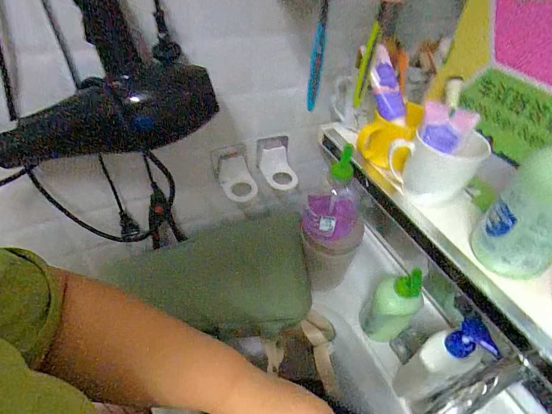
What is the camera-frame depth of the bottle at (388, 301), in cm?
51.7
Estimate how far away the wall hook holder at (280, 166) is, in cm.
54.1
